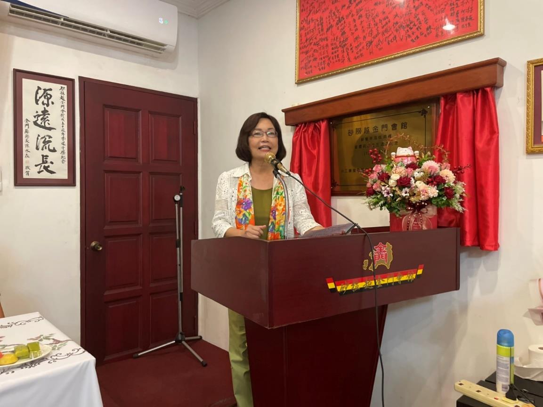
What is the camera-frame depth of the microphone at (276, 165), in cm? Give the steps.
Opposite edges: (268, 152), (289, 175)
True size parallel to the image plane ≈ 11.1 cm
Size in the image = sqrt((289 - 268)^2 + (175 - 152)^2) = 31 px
Focal length ≈ 400 px
Depth = focal length * true size / size in the image = 400 * 11.1 / 31 = 143.2 cm
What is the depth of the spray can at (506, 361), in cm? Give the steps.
Opposite edges: (505, 328), (504, 395)
True size parallel to the image plane ≈ 23.8 cm
Size in the image = sqrt((505 - 504)^2 + (395 - 328)^2) = 67 px
Depth = focal length * true size / size in the image = 400 * 23.8 / 67 = 142.1 cm
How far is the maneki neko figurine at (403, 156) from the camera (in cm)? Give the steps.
Opposite edges: (391, 155), (419, 154)
True size parallel to the image plane ≈ 12.2 cm
Size in the image = sqrt((419 - 391)^2 + (155 - 154)^2) = 28 px
Depth = focal length * true size / size in the image = 400 * 12.2 / 28 = 174.3 cm
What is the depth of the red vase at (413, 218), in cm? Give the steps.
Opposite edges: (389, 220), (437, 216)
True size parallel to the image plane ≈ 20.2 cm
Size in the image = sqrt((437 - 389)^2 + (220 - 216)^2) = 48 px
Depth = focal length * true size / size in the image = 400 * 20.2 / 48 = 168.3 cm
